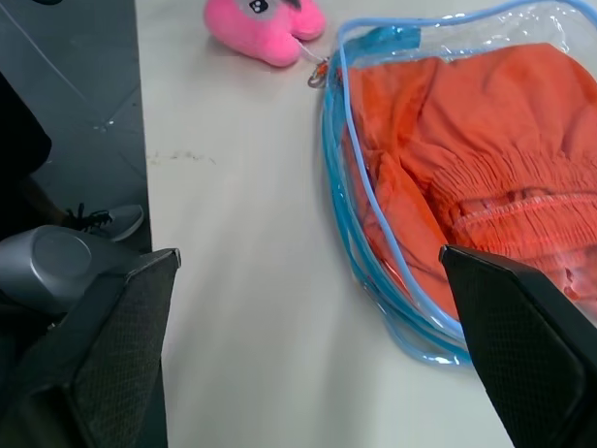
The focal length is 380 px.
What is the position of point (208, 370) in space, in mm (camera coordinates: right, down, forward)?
(-48, 79, 205)

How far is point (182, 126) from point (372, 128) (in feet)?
0.463

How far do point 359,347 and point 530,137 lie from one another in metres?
0.161

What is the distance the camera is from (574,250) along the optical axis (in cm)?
19.6

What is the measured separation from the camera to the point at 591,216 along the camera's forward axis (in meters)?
0.198

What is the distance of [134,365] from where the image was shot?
0.071 meters

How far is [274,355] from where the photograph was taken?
20.7cm

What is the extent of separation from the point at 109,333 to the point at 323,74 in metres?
0.287

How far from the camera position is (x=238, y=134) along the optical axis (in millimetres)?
279

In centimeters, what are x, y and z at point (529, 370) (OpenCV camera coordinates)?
(4.1, 2.6, 6.7)

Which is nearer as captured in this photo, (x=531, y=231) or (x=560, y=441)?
(x=560, y=441)

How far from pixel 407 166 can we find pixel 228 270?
12.3cm

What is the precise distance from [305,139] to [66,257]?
0.889 ft

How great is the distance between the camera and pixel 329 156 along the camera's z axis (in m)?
0.240

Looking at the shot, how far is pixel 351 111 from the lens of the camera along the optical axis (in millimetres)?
248

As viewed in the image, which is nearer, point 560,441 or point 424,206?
point 560,441

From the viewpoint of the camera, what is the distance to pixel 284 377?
20.2 cm

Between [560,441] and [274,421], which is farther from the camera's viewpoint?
[274,421]

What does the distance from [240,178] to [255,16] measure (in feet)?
0.444

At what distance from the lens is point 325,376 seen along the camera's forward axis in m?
0.200

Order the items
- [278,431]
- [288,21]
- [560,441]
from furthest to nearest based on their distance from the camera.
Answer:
[288,21] > [278,431] > [560,441]

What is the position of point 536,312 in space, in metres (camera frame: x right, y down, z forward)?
(0.041, 0.015, 0.065)

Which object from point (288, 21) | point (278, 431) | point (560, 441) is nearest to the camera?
point (560, 441)
